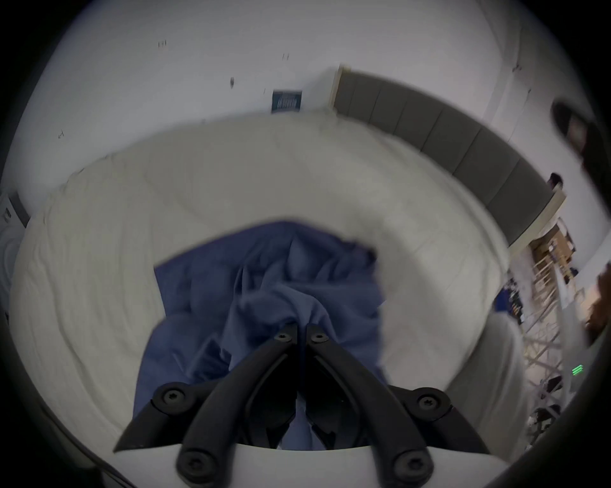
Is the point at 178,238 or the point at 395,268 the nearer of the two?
the point at 178,238

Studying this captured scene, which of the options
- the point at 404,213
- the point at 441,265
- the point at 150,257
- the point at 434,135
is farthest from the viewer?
the point at 434,135

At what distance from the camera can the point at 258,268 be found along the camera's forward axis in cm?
22.1

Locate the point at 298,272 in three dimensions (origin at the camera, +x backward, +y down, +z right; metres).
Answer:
(-0.219, 0.034, -0.009)

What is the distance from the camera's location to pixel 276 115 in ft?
2.275

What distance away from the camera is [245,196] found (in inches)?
12.31

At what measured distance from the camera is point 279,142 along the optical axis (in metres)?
0.475

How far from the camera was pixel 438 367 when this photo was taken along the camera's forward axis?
0.592ft

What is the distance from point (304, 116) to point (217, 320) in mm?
872

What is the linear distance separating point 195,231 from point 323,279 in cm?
20.7

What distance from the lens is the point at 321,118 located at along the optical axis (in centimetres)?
71.9

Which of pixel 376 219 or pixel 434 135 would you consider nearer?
pixel 376 219

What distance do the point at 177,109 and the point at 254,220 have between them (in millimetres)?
852

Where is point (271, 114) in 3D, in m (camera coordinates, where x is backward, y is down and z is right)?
(-0.695, -0.611, -0.159)

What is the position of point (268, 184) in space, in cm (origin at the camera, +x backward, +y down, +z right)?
(-34.3, -12.2, -7.3)

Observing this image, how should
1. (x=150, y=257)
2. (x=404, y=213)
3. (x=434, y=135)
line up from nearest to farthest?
(x=150, y=257) → (x=404, y=213) → (x=434, y=135)

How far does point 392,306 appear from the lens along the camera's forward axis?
0.762 ft

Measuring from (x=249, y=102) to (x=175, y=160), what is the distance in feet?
2.077

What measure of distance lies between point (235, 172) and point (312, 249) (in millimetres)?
252

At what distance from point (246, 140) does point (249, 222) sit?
1.152ft

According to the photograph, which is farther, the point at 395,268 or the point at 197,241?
the point at 395,268

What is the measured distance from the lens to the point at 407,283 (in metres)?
0.258

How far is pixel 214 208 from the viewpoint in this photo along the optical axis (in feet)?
0.929
